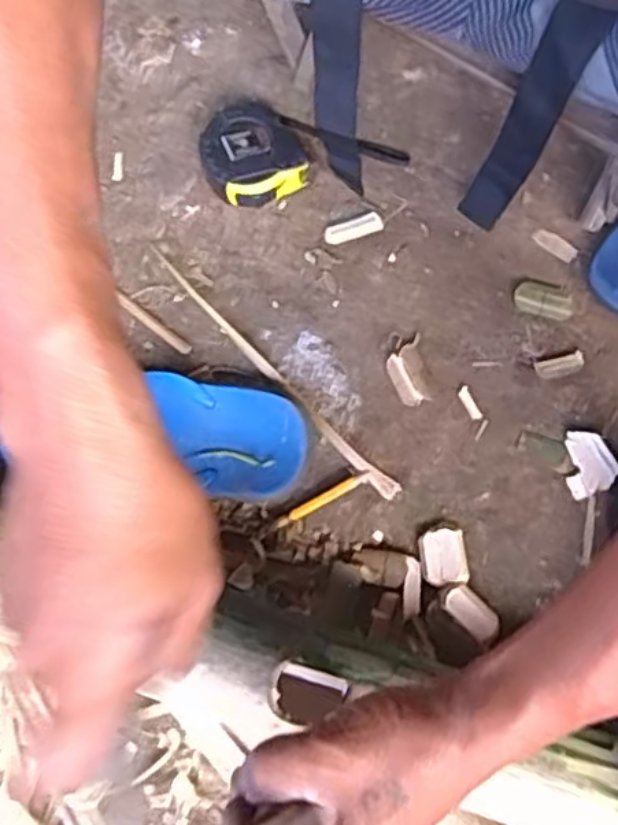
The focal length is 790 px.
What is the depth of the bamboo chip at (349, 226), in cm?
63.5
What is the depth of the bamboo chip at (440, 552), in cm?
55.3
